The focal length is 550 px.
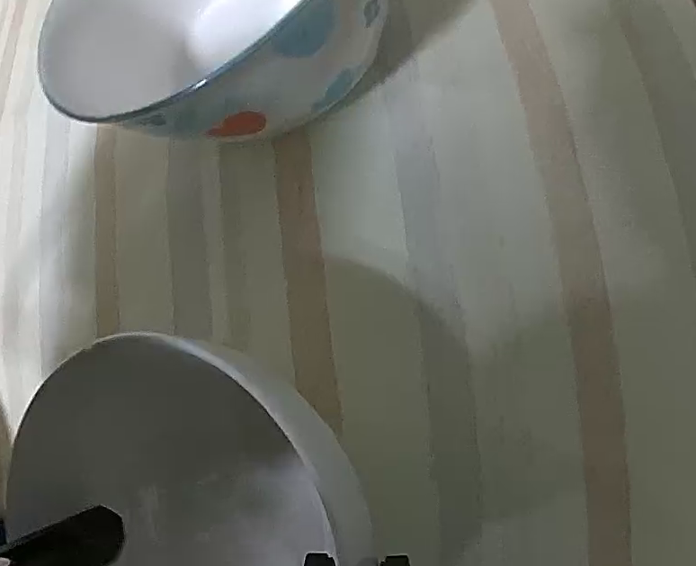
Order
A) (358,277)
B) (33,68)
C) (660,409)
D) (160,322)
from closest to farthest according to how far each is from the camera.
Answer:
(660,409), (358,277), (160,322), (33,68)

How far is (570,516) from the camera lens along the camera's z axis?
0.416 feet

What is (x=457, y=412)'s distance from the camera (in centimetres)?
14.3

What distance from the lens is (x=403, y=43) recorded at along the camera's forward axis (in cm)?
16.8

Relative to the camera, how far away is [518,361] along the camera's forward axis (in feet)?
0.457

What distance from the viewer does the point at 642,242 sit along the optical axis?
0.437ft

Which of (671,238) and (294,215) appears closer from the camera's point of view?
(671,238)

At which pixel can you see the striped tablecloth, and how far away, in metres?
(668, 357), 0.126 metres

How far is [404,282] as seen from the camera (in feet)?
0.506

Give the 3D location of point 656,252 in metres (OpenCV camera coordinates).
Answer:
(0.080, -0.012, 0.131)

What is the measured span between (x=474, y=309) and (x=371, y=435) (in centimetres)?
4.5

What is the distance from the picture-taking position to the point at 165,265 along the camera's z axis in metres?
0.185

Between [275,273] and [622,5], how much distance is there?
0.140 meters

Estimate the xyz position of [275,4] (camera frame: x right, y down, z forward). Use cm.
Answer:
(-2.5, -10.0, 17.9)

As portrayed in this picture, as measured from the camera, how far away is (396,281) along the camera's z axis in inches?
6.09

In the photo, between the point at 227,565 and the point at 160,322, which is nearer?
the point at 227,565

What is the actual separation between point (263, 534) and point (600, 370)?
0.099 meters

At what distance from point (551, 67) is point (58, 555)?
183mm
